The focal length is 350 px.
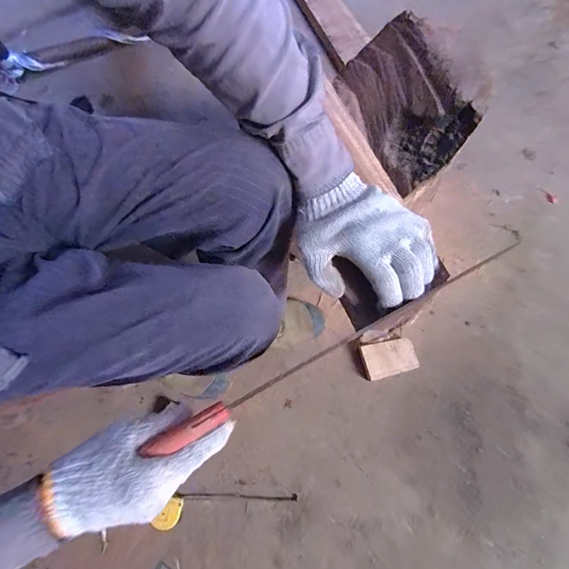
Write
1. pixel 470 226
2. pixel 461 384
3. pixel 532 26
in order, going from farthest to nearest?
1. pixel 532 26
2. pixel 470 226
3. pixel 461 384

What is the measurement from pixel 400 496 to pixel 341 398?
21.6cm

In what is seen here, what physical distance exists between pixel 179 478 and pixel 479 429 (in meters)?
0.686

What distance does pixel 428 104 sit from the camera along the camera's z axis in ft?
1.685

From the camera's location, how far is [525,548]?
0.665 metres

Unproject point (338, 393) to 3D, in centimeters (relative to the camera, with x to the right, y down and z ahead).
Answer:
(11.7, 23.5, 74.7)

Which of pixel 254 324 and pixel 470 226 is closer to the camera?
pixel 254 324

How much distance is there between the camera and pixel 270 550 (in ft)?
2.151

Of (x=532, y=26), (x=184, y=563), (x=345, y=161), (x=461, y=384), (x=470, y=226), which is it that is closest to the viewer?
(x=345, y=161)

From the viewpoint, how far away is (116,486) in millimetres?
274

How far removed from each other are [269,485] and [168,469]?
480 millimetres

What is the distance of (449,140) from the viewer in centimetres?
50.5

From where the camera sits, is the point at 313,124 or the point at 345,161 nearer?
the point at 313,124

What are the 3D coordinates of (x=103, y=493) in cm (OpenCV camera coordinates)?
(-14.4, 16.6, 27.5)

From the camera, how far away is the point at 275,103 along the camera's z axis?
311 mm

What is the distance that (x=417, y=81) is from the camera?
522 mm

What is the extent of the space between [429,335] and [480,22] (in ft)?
3.253

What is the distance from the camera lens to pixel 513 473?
2.320 feet

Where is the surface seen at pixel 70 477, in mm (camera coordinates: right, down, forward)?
(-175, 157, 282)

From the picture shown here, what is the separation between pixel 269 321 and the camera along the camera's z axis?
37.1 cm

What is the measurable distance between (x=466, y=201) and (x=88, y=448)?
901 millimetres

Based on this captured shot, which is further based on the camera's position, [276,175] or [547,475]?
[547,475]

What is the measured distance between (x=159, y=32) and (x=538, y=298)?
2.955 ft
